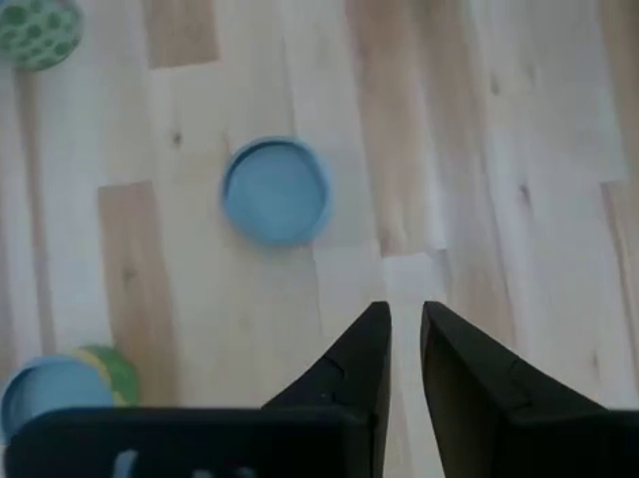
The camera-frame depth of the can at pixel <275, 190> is 265 millimetres.
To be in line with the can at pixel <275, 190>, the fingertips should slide 66 millimetres left.
